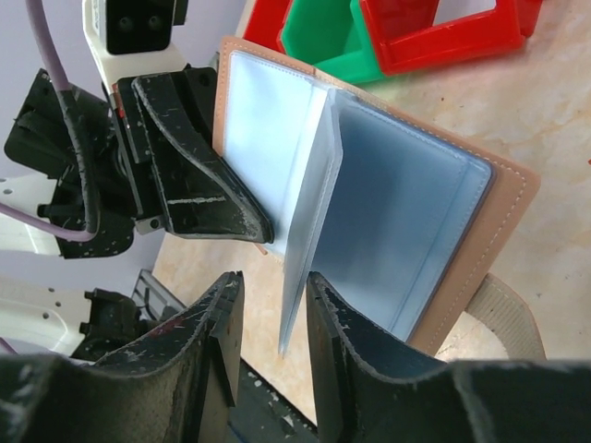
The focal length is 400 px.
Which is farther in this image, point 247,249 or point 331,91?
point 247,249

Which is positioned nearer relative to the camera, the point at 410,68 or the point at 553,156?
the point at 553,156

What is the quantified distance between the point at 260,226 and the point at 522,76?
22.3 cm

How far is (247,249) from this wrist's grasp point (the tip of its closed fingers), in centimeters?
37.3

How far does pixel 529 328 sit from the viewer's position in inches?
4.92

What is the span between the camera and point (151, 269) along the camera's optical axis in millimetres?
840

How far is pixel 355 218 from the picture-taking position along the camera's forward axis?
0.510 feet

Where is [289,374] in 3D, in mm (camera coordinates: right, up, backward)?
(-6, -147, -384)

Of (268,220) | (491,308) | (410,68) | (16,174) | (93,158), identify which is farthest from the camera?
(16,174)

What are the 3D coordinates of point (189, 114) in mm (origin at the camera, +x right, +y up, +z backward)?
(-65, 66, -245)

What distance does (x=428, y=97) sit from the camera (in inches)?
13.83

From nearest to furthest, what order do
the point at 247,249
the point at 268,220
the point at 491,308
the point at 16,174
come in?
the point at 491,308 < the point at 268,220 < the point at 247,249 < the point at 16,174

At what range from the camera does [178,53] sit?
10.26 inches

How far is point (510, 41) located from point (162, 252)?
0.657 metres

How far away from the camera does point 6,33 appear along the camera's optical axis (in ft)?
2.109

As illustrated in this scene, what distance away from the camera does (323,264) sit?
173mm

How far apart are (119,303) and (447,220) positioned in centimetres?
47.1

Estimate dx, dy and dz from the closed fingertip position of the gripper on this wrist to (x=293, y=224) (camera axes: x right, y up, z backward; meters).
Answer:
(0.007, 0.020, -0.038)

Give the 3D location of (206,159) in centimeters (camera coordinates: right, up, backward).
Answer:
(-5.0, 3.5, -22.3)

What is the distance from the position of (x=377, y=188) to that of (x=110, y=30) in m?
0.187

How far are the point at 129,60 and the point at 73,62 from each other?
1.897 feet

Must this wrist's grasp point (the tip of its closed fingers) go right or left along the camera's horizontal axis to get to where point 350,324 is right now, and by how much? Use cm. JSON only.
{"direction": "right", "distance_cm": 2.1}

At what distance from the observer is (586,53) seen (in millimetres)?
257

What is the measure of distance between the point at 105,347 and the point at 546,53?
0.516 m

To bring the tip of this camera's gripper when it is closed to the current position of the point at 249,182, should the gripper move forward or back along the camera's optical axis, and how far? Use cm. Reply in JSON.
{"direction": "forward", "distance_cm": 6.7}

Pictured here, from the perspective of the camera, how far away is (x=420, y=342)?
0.156m

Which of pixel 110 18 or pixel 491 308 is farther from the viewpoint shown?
pixel 110 18
